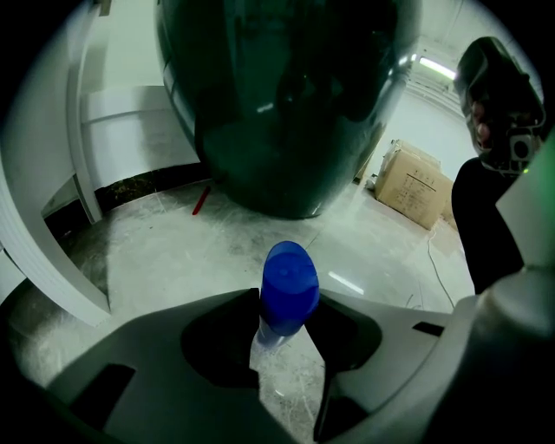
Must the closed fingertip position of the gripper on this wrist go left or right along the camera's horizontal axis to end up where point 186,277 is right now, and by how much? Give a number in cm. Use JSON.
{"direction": "left", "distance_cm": 20.2}

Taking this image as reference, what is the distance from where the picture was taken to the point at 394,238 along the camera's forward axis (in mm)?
499

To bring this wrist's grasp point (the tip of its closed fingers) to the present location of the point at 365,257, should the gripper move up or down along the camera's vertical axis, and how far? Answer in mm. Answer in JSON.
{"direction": "down", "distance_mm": 54}

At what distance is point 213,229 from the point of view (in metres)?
0.35

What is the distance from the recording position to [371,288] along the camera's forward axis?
0.909 feet

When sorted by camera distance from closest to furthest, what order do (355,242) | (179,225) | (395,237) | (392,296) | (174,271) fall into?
1. (174,271)
2. (392,296)
3. (179,225)
4. (355,242)
5. (395,237)

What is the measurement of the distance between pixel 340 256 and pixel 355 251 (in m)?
0.07

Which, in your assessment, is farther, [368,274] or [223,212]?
[223,212]

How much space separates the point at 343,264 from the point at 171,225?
1.688 ft

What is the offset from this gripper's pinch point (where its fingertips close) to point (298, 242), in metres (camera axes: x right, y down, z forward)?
(0.046, 0.000, 0.265)

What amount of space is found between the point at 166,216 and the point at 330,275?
52.1 centimetres

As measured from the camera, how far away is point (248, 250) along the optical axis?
1.048ft

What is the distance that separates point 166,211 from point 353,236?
681 millimetres

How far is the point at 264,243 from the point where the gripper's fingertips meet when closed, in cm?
24.5

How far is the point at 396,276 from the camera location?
1.040ft

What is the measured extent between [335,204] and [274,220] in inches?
15.45

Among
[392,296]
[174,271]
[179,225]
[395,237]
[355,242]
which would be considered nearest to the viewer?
[174,271]

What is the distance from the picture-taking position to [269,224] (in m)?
0.42

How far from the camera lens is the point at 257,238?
0.36 meters

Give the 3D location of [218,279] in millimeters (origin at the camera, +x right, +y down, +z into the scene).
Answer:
(-126, 113, 241)

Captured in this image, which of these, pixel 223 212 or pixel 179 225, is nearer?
pixel 179 225

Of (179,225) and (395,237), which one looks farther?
(395,237)

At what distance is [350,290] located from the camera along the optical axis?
26.9cm

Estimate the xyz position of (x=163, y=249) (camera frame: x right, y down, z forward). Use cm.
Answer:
(-29.2, 6.3, 26.2)

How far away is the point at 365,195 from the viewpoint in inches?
38.71

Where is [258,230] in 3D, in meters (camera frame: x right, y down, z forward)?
(-0.063, 0.019, 0.387)

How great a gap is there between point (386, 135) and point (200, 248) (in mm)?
4061
